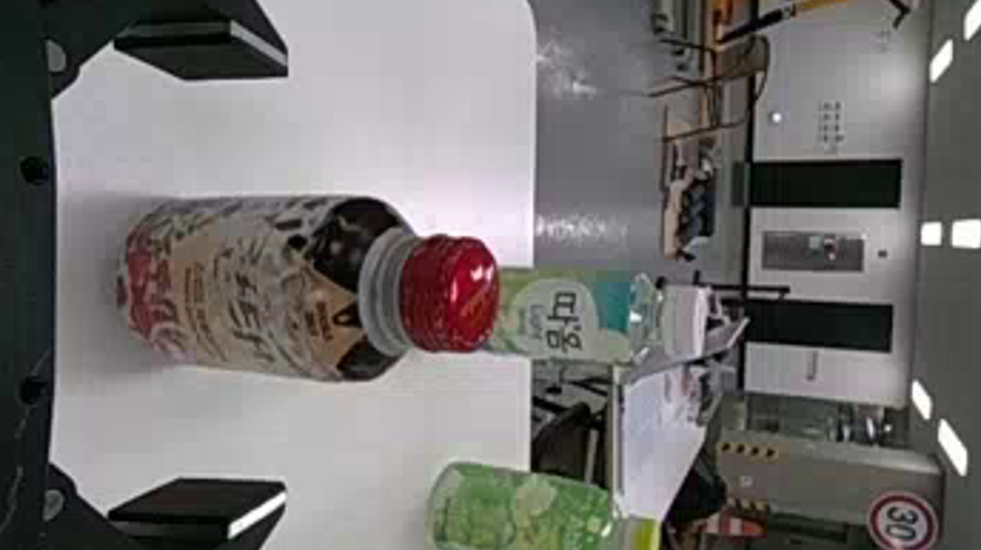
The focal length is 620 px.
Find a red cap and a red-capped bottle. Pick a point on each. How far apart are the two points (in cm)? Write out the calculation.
Red cap: pixel (449, 275), depth: about 18.6 cm
Red-capped bottle: pixel (280, 286), depth: about 18.7 cm
Offset across the image: about 5.2 cm
Depth offset = 18.7 - 18.6 = 0.1 cm
Total distance = sqrt(offset across the image^2 + depth offset^2) = sqrt(5.2^2 + 0.1^2) = 5.2 cm
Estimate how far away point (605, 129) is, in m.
3.604
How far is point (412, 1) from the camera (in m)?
0.379
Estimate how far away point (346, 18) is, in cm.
32.5
